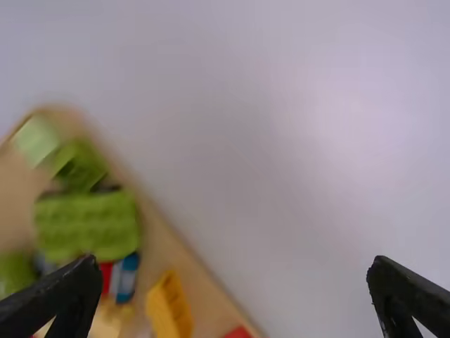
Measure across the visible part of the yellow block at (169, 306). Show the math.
Real size ~ 3.6 cm
Edge pixels: (147, 314), (187, 301)
Size in pixels = sqrt((187 - 147)**2 + (314 - 301)**2) = 42 px
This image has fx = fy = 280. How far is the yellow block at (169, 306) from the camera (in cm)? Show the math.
Depth = focal length * real size / size in pixels = 280 * 3.6 / 42 = 24.0 cm
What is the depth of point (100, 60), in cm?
23.4
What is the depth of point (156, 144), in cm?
23.8
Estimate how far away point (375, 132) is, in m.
0.21
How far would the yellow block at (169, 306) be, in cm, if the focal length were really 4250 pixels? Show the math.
Depth = focal length * real size / size in pixels = 4250 * 3.6 / 42 = 364.3 cm
